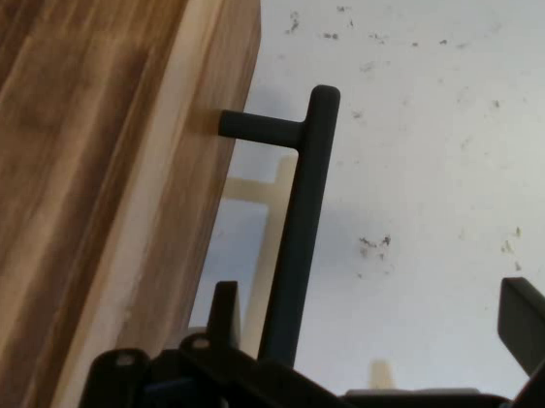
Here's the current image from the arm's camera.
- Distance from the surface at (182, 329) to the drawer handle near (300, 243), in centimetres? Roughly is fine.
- 8 centimetres
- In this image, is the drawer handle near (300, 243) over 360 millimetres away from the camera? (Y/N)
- N
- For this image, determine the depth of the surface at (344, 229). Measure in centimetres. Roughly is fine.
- 33 centimetres
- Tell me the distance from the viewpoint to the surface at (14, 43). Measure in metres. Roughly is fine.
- 0.22 metres
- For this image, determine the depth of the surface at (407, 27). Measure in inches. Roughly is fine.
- 15 inches
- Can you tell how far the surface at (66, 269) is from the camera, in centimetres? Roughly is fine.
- 18 centimetres
